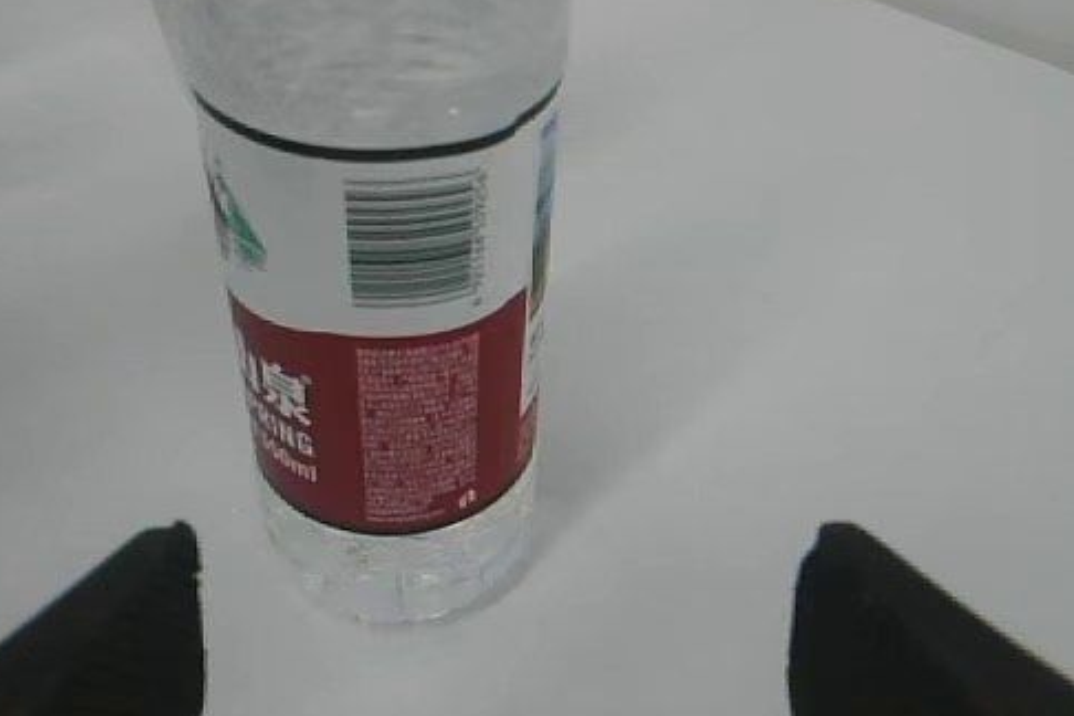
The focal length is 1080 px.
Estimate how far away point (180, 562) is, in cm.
10.5
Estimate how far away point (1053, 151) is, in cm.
41.1
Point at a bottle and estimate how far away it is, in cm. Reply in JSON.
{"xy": [372, 7], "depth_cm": 15.5}
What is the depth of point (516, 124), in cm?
17.1
